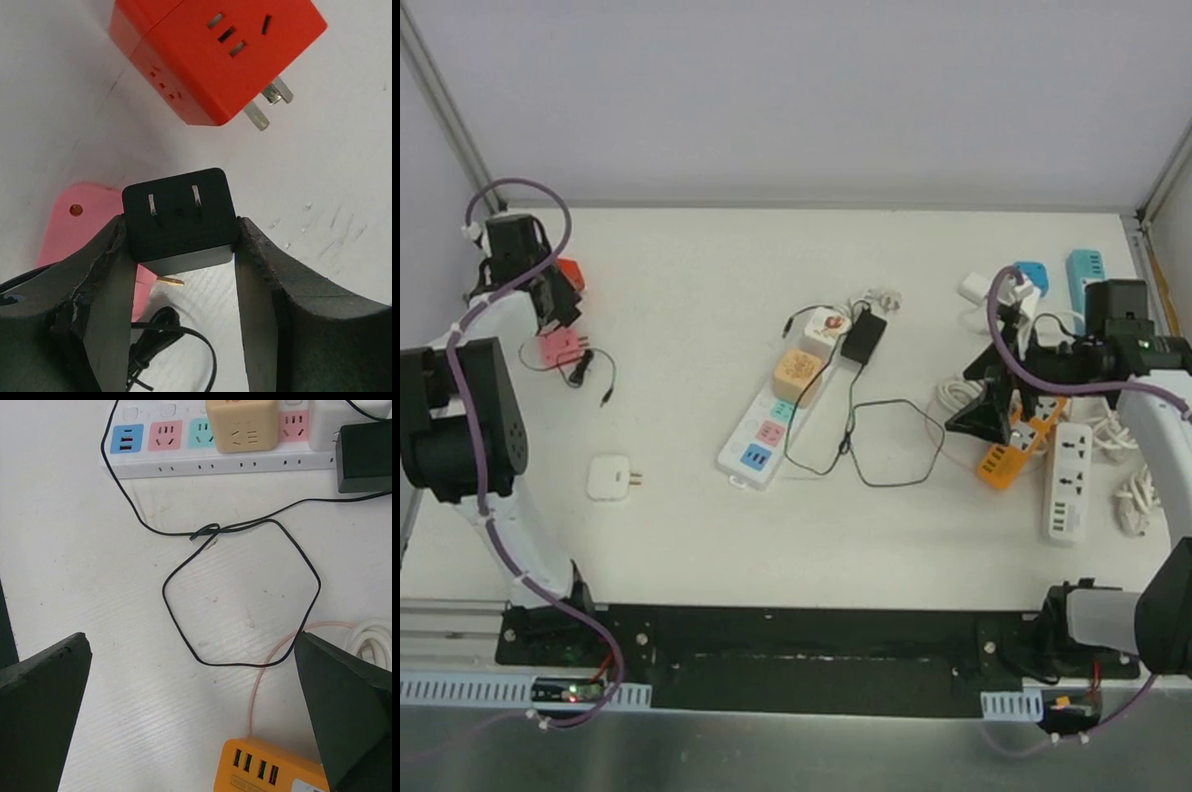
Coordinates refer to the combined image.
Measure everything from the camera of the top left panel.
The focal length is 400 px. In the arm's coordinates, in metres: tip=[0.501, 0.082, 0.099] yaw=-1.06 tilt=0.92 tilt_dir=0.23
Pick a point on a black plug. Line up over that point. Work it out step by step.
Black plug: pixel (180, 219)
Spot straight below the gripper: (187, 225)
Gap right in the picture ~ -0.010 m
Gap up in the picture ~ 0.005 m
Picture right, in the arm's axes = (cos(yaw), sin(yaw)) = (cos(-1.06), sin(-1.06)) = (0.489, -0.872)
Picture up, in the arm's axes = (-sin(yaw), cos(yaw)) = (0.872, 0.489)
Move = gap right * picture right + gap up * picture up = -0.010 * (0.489, -0.872) + 0.005 * (0.872, 0.489) = (-0.001, 0.011) m
New position = tip + move = (0.501, 0.082) + (-0.001, 0.011) = (0.500, 0.093) m
Length of the move = sqrt((-0.001)**2 + 0.011**2) = 0.011 m
Lined up to begin with (within 0.02 m)? 0.011 < 0.02, so yes
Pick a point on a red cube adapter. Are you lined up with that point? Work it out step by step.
Red cube adapter: pixel (214, 36)
Spot straight below the gripper: (187, 225)
Gap right in the picture ~ 0.010 m
Gap up in the picture ~ 0.070 m
Picture right, in the arm's axes = (cos(yaw), sin(yaw)) = (cos(-1.06), sin(-1.06)) = (0.489, -0.872)
Picture up, in the arm's axes = (-sin(yaw), cos(yaw)) = (0.872, 0.489)
Move = gap right * picture right + gap up * picture up = 0.010 * (0.489, -0.872) + 0.070 * (0.872, 0.489) = (0.066, 0.026) m
New position = tip + move = (0.501, 0.082) + (0.066, 0.026) = (0.567, 0.108) m
Length of the move = sqrt(0.066**2 + 0.026**2) = 0.071 m
Lined up (within 0.02 m)? 0.071 >= 0.02, so no
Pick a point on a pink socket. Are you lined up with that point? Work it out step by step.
Pink socket: pixel (73, 226)
Spot straight below the gripper: (187, 225)
Gap right in the picture ~ -0.038 m
Gap up in the picture ~ -0.006 m
Picture right, in the arm's axes = (cos(yaw), sin(yaw)) = (cos(-1.06), sin(-1.06)) = (0.489, -0.872)
Picture up, in the arm's axes = (-sin(yaw), cos(yaw)) = (0.872, 0.489)
Move = gap right * picture right + gap up * picture up = -0.038 * (0.489, -0.872) + (-0.006) * (0.872, 0.489) = (-0.024, 0.030) m
New position = tip + move = (0.501, 0.082) + (-0.024, 0.030) = (0.477, 0.112) m
Length of the move = sqrt((-0.024)**2 + 0.030**2) = 0.038 m
Lined up (within 0.02 m)? 0.038 >= 0.02, so no
